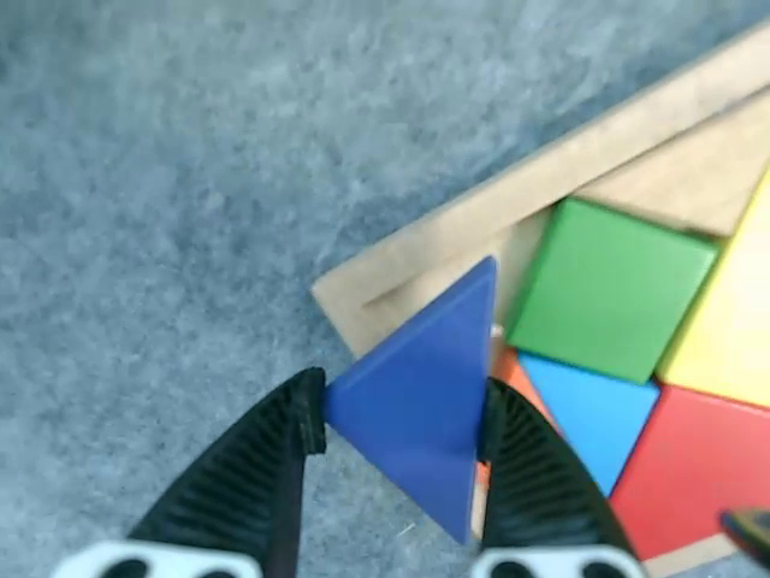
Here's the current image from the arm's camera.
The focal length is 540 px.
Q: Viewing this photo upside down, on which side of the blue triangle at x=407, y=403 does the green square at x=614, y=279 appear: left or right?
A: left
Q: If each object's y is its pixel distance from the top edge of the image, which is farther from zero, the blue triangle at x=407, y=403 or the green square at x=614, y=279?
A: the blue triangle
Q: If you traced a finger across the picture starting from its left side, would it hit the green square at x=614, y=279 after the blue triangle at x=407, y=403?
A: yes
